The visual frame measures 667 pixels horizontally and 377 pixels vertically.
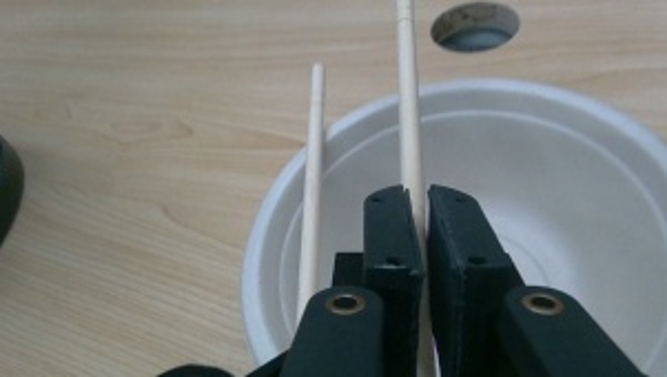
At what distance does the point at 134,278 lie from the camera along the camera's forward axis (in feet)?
0.716

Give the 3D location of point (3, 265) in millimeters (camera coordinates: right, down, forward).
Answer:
(-160, 38, 247)

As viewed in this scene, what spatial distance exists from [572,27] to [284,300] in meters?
0.211

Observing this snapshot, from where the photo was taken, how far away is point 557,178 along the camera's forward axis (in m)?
0.162

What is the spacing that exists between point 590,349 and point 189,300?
17.3 cm

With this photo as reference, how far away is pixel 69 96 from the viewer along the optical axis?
0.335 meters

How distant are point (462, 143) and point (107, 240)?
0.564 feet

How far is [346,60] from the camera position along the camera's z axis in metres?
0.279

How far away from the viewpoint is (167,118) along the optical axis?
28.9 centimetres

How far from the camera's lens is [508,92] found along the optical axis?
0.165 m

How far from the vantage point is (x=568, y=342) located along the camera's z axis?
0.194 ft

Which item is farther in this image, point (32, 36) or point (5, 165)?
point (32, 36)

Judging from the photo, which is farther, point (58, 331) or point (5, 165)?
point (5, 165)

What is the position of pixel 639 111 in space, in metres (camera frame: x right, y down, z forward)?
(0.134, -0.034, 0.200)

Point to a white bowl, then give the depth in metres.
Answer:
(592, 205), 0.152 metres

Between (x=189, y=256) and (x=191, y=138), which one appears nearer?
(x=189, y=256)

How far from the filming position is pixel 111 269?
225mm

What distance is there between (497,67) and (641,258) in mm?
137
